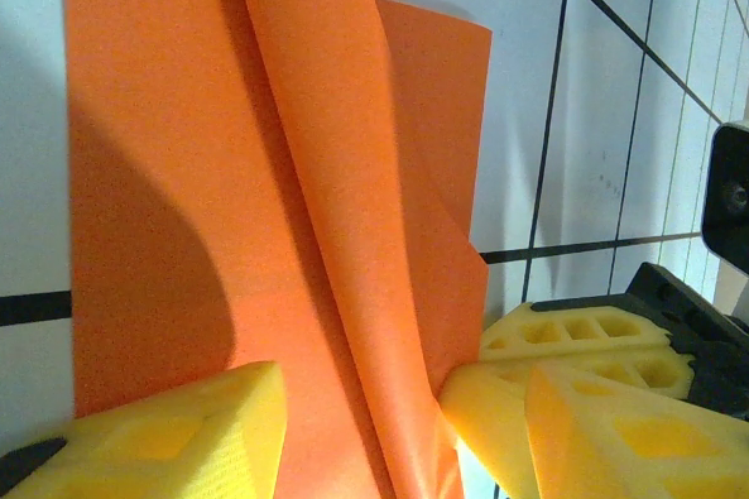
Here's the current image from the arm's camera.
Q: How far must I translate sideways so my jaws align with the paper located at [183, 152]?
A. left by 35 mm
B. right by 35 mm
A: A. left by 35 mm
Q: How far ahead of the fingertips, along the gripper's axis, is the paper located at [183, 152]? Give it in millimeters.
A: 6 mm
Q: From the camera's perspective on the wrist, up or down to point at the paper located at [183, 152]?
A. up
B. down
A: A. up
